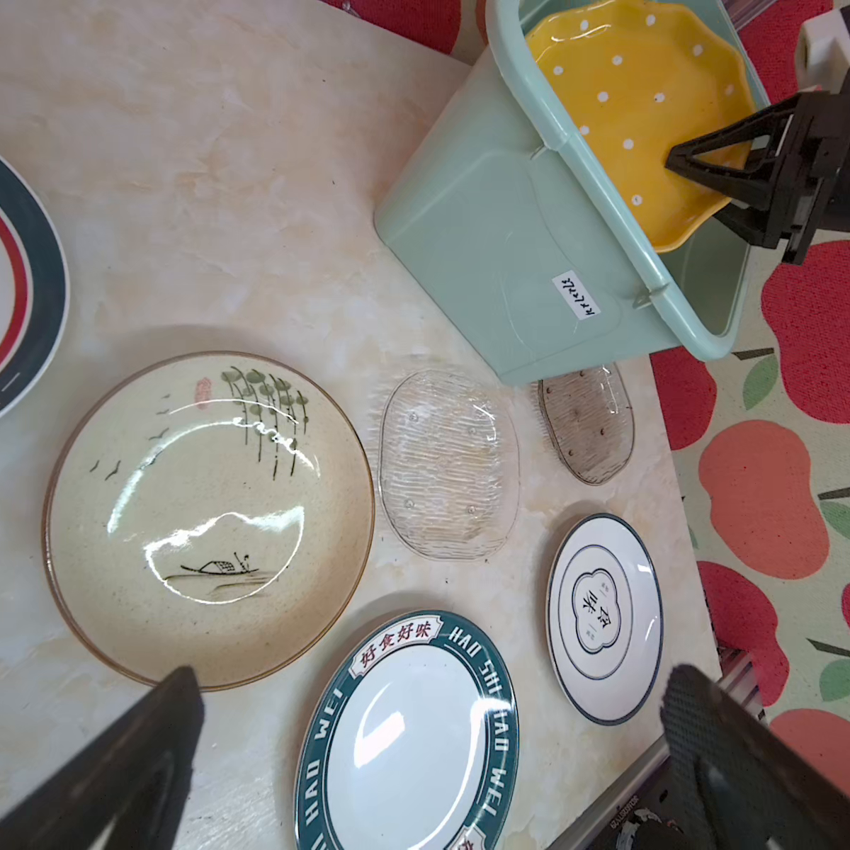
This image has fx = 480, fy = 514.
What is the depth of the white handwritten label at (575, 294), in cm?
33.2
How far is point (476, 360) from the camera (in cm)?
45.0
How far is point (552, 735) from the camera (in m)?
0.422
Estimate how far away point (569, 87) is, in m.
0.335
